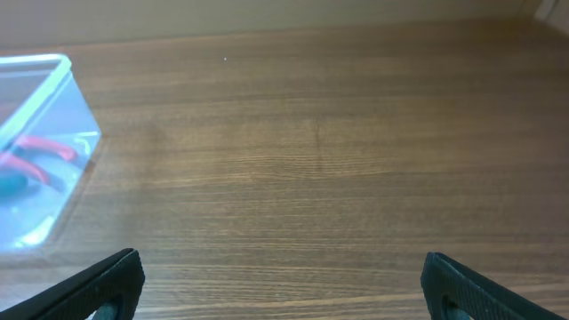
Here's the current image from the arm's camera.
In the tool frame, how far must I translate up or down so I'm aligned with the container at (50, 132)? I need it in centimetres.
down: 2.4 centimeters
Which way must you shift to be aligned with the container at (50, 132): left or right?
left
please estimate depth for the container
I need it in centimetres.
about 28.8 centimeters
